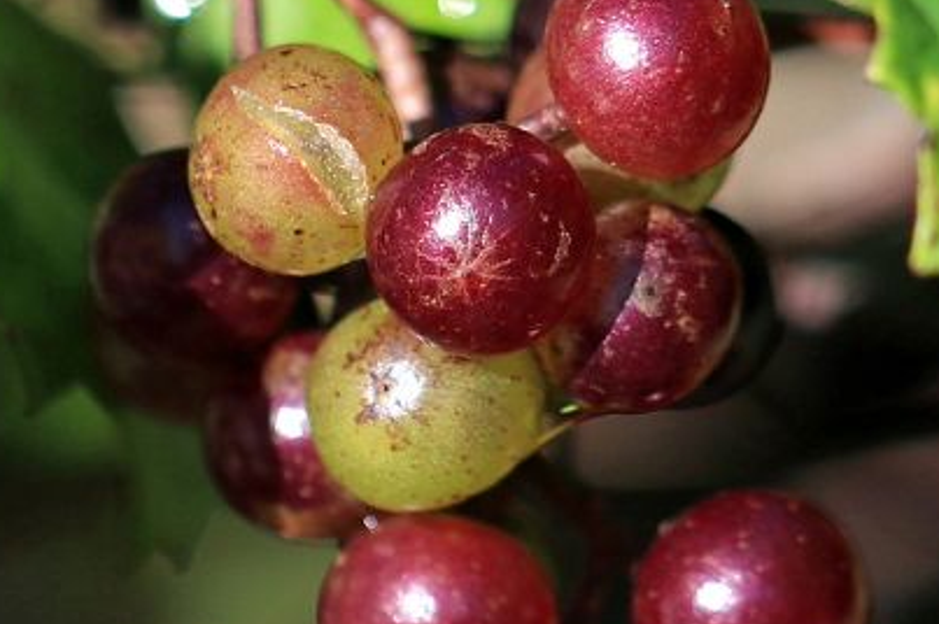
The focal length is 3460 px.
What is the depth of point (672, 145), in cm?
20.6
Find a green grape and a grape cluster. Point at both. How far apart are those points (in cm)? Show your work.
Green grape: at (418, 413), depth ~ 20.8 cm
Grape cluster: at (488, 380), depth ~ 21.0 cm
Difference across the image ~ 0.4 cm
Depth difference = 21.0 - 20.8 = 0.2 cm
Distance = sqrt(difference across the image**2 + depth difference**2) = sqrt(0.4**2 + 0.2**2) = 0.4 cm
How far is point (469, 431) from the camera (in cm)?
20.9
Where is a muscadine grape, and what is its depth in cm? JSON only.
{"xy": [436, 622], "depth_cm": 21.2}
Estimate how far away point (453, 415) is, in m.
0.208
